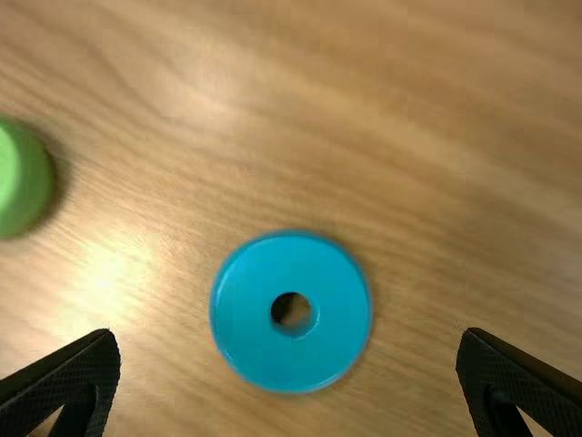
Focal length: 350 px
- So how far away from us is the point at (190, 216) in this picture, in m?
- 0.150 m
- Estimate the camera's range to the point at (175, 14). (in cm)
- 15.8 cm
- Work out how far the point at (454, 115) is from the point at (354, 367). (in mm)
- 118 mm
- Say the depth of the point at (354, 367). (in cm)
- 14.5 cm
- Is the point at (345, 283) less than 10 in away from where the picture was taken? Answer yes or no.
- yes
